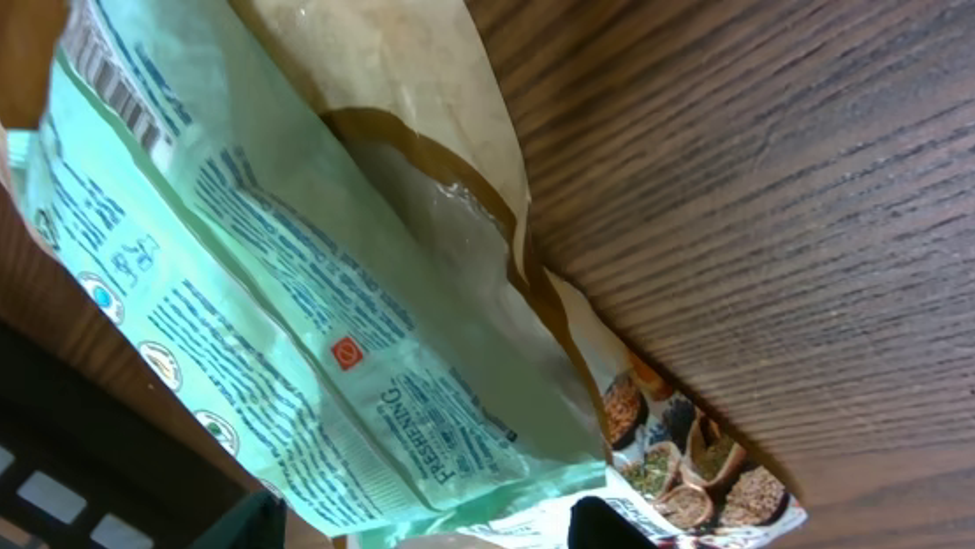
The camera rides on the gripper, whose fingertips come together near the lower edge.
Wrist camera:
1. In tool terms, how much left/right and up/down until the tool tip points at the barcode located at x=88, y=51, in centimeters? A rough figure will do. Spell it out.
left by five centimetres, then up by seven centimetres
2. Fingertips: closer than 3 centimetres to the pale green crinkly plastic packet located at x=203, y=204? True or false?
false
3. Along the approach vector, what's the offset from the TCP to the barcode located at x=88, y=51, in centimeters? A rough figure will do. Spell it out.
two centimetres
